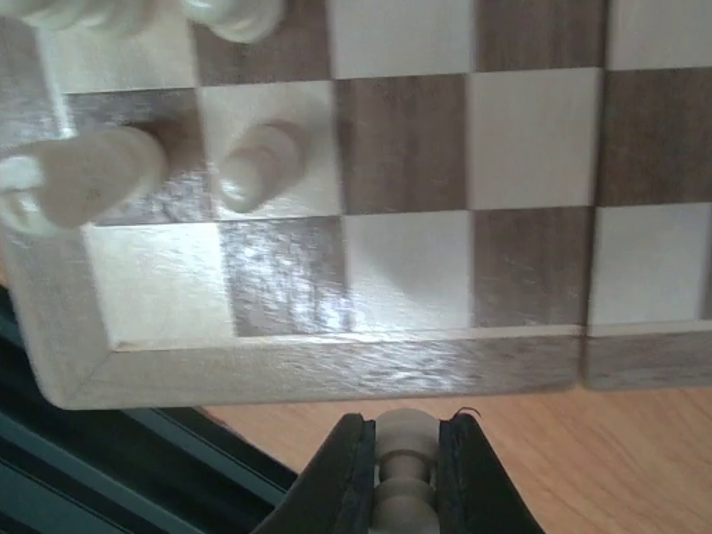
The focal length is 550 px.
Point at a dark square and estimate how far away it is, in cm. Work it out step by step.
Location: (662, 120)
Edges: (663, 70), (663, 202)
Span in pixels = 202 - 70 = 132 px
Real span: about 3.0 cm
Depth = focal length * real span / span in pixels = 550 * 3.0 / 132 = 12.5 cm
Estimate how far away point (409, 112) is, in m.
0.121
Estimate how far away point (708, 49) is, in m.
0.117
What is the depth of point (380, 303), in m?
0.137
